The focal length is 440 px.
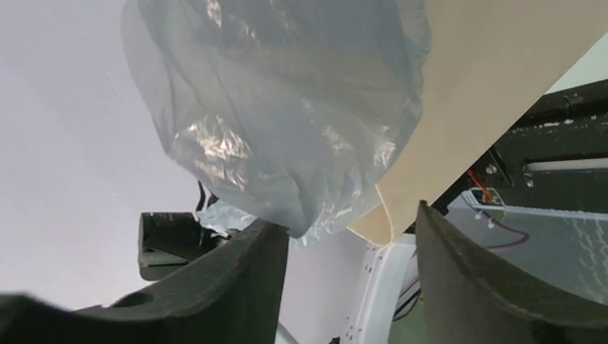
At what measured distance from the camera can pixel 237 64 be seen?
108 millimetres

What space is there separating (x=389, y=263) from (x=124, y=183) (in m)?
0.512

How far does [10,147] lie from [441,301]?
0.871 meters

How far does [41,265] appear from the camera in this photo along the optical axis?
2.629 ft

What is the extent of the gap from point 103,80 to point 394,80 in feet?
2.689

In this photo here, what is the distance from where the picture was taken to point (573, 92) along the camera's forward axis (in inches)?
15.09

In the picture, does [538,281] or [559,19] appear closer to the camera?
[538,281]

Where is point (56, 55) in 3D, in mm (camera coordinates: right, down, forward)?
(-429, -205, 811)

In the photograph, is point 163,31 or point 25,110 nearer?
point 163,31

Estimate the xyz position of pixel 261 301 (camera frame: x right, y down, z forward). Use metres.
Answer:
(-0.009, 0.030, 0.103)

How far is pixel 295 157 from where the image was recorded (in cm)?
11.5

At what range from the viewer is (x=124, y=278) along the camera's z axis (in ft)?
2.722

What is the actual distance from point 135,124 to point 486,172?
0.621 m

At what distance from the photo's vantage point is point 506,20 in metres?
0.188

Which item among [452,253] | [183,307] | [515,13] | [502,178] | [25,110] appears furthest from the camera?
[25,110]

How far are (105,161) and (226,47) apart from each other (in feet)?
2.597

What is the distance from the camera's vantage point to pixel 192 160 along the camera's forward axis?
0.116 metres

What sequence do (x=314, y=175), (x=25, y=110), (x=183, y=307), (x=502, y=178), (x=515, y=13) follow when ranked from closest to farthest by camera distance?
(x=183, y=307) → (x=314, y=175) → (x=515, y=13) → (x=502, y=178) → (x=25, y=110)

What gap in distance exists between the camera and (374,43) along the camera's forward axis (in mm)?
114

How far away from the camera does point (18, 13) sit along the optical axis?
0.800 meters

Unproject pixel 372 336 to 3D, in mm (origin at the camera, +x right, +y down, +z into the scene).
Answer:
(97, 230, 605)

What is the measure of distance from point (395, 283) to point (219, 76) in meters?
0.549

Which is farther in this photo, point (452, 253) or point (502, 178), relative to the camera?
point (502, 178)
